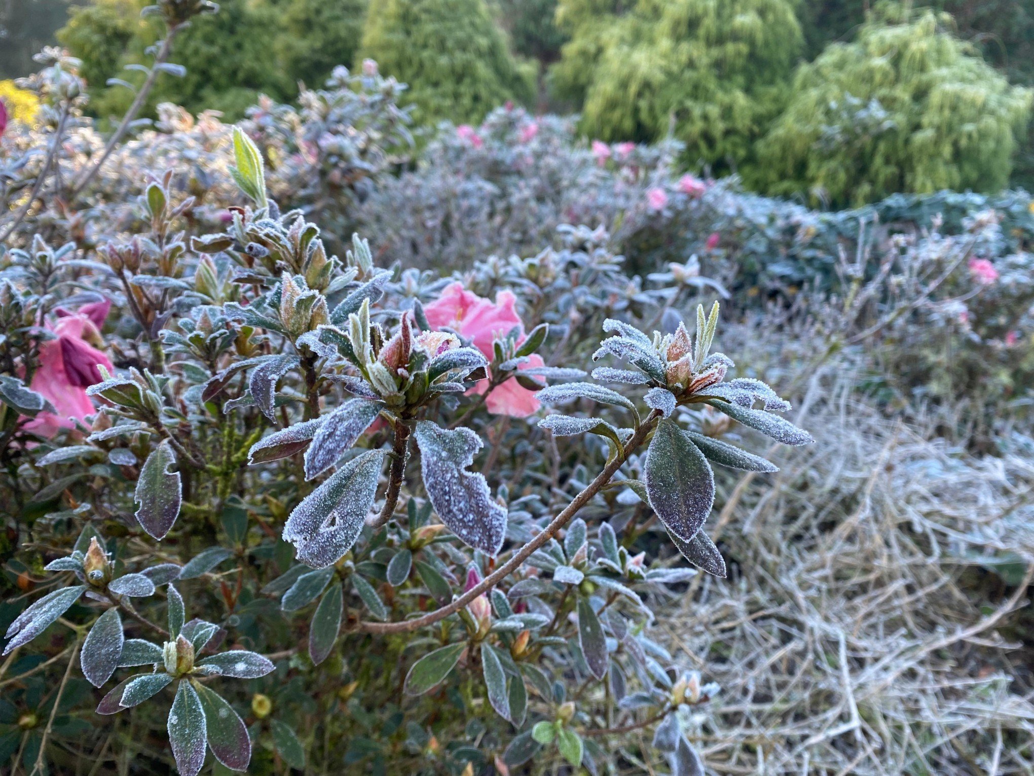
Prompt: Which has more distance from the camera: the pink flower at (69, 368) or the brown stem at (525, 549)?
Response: the pink flower

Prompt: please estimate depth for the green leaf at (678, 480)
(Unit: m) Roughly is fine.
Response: around 0.19 meters

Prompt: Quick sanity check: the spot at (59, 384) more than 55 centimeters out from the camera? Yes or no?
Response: no

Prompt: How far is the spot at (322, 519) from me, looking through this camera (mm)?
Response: around 185 millimeters

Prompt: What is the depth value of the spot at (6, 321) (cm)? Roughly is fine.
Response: around 28 centimeters

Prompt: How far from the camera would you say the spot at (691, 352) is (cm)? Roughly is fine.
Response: around 20 centimeters

